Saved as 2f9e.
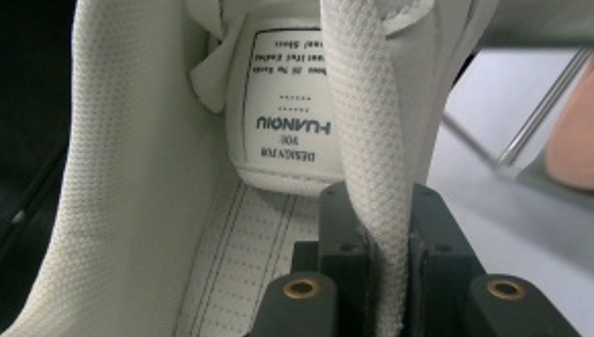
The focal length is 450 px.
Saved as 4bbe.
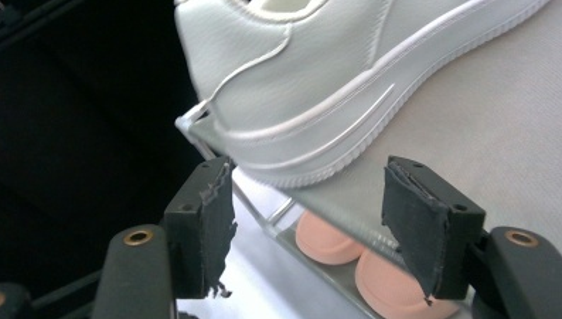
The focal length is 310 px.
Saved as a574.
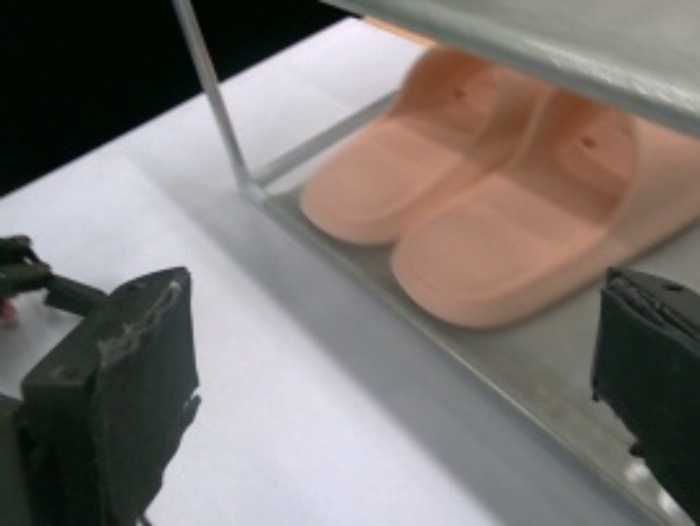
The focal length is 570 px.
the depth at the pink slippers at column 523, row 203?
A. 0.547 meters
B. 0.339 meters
B
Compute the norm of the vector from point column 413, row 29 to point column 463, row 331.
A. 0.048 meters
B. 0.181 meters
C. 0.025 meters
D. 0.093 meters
B
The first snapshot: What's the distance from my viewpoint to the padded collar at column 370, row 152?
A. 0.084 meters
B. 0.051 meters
A
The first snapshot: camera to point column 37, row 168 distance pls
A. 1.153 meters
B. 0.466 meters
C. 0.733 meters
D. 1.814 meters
A
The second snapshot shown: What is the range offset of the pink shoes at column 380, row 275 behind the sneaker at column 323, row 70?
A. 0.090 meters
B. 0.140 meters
B
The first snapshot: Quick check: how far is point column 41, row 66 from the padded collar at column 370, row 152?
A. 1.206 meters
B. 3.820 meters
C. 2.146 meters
A
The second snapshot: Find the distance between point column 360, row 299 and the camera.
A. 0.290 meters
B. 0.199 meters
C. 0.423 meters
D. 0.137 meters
A
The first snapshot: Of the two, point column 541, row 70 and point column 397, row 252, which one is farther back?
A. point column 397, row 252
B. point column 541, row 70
B
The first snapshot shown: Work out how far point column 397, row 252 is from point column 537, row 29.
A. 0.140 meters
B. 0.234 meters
A
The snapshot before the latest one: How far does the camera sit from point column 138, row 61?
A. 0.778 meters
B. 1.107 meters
B
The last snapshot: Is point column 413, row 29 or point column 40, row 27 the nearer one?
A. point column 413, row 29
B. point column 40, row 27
A
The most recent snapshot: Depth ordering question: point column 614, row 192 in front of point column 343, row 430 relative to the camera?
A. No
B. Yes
A
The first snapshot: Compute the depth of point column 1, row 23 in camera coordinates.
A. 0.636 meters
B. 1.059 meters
B
